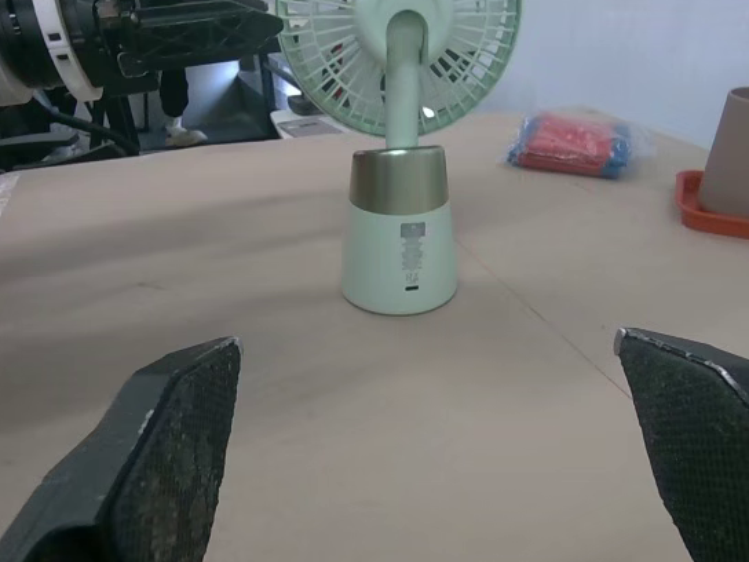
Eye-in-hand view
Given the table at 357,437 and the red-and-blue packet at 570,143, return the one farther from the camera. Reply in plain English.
In this photo, of the table at 357,437 and the red-and-blue packet at 570,143, the more distant one is the red-and-blue packet.
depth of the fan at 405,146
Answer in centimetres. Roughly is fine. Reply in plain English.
From the lens, the fan at 405,146 is about 31 centimetres away.
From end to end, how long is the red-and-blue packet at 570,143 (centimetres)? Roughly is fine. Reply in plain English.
The object referred to as the red-and-blue packet at 570,143 is roughly 12 centimetres long.
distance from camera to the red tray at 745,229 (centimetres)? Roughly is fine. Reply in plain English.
Along the camera's viewing axis, the red tray at 745,229 is 43 centimetres out.
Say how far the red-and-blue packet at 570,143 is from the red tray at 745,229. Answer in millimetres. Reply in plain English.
The segment joining the red-and-blue packet at 570,143 and the red tray at 745,229 has a length of 196 millimetres.
